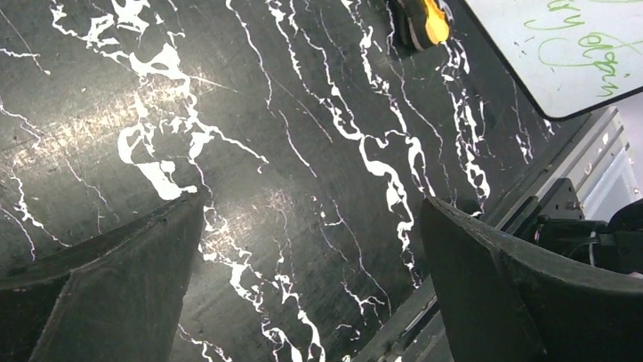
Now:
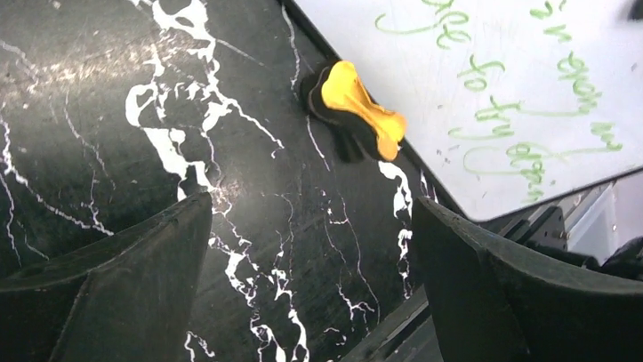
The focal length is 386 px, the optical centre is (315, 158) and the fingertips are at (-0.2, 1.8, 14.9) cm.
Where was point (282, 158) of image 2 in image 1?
[268, 172]
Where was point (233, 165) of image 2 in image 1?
[223, 185]
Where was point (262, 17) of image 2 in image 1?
[230, 49]
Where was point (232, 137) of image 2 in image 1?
[218, 160]
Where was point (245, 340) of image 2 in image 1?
[259, 343]
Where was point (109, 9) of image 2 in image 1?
[93, 67]
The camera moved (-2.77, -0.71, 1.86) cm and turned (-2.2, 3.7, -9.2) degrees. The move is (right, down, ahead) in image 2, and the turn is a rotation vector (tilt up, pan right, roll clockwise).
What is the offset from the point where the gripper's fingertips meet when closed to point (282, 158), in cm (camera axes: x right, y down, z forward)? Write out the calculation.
In image 1: (268, 172)
Lens distortion: small
Corrected for the turn = (268, 172) rotated by (2.2, -3.7, 9.2) degrees = (242, 148)
Shift in x = 242 - 282 = -40 px
Pixels from centre = 242 - 315 = -73 px
Depth = (focal length * move right - pixels from centre * move ahead) / shift = (386 * (-2.77) - (-73) * 1.86) / (-40) = (-1069.22 - (-135.78)) / (-40) = -933.44 / (-40) = 23.3 cm
Right of the camera = (x - centre x) * depth / focal length = (282 - 315) * 23.3 / 386 = -2.0 cm
Down from the camera = (y - centre y) * depth / focal length = (158 - 158) * 23.3 / 386 = 0.0 cm
Offset = (right, down, depth) - fingertips = (-2.0, 0.0, 23.3) - (-0.2, 1.8, 14.9) = (-1.8, -1.8, 8.4) cm
If I closed now, would that point be between the fingertips? no
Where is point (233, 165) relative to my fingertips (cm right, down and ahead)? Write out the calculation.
In image 1: (223, 185)
Lens distortion: small
Corrected for the turn = (223, 185) rotated by (2.2, -3.7, 9.2) degrees = (194, 153)
Shift in x = 194 - 233 = -39 px
Pixels from centre = 194 - 315 = -121 px
Depth = (focal length * move right - pixels from centre * move ahead) / shift = (386 * (-2.77) - (-121) * 1.86) / (-39) = (-1069.22 - (-225.06)) / (-39) = -844.16 / (-39) = 21.6 cm
Right of the camera = (x - centre x) * depth / focal length = (233 - 315) * 21.6 / 386 = -4.6 cm
Down from the camera = (y - centre y) * depth / focal length = (165 - 158) * 21.6 / 386 = 0.4 cm
Offset = (right, down, depth) - fingertips = (-4.6, 0.4, 21.6) - (-0.2, 1.8, 14.9) = (-4.4, -1.4, 6.7) cm
If I closed now, would that point be between the fingertips? no
